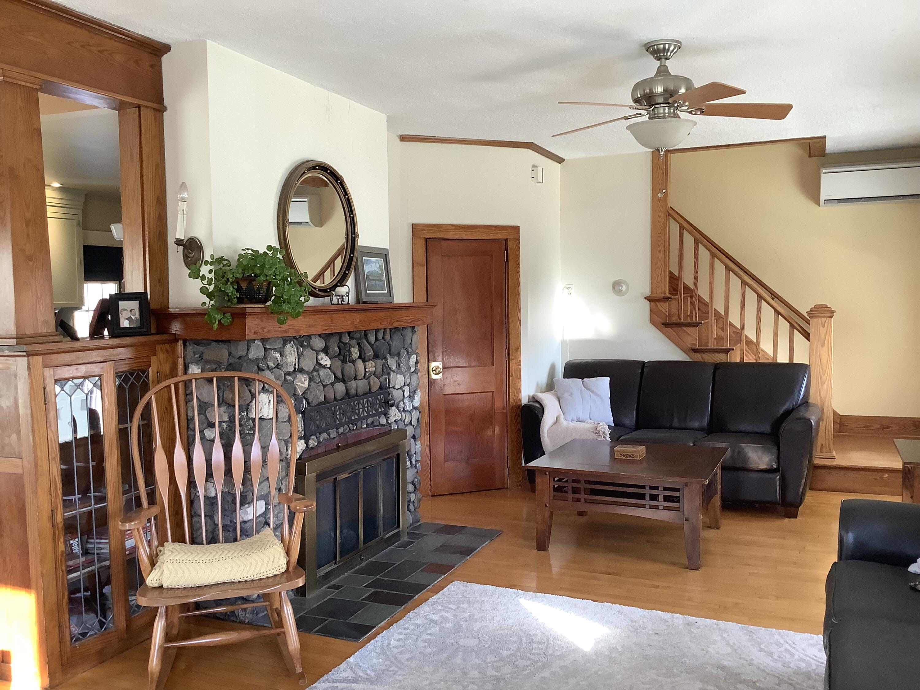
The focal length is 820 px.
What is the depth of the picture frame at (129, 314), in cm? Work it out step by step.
Opposite edges: (129, 292), (129, 336)
True size ≈ 19.2 cm
Apparent size = 336 - 292 = 44 px
Depth = focal length · true size / apparent size = 820 · 19.2 / 44 = 357.8 cm
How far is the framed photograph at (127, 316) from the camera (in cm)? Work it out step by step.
Opposite edges: (129, 292), (129, 336)
True size ≈ 19.1 cm
Apparent size = 336 - 292 = 44 px
Depth = focal length · true size / apparent size = 820 · 19.1 / 44 = 356.0 cm
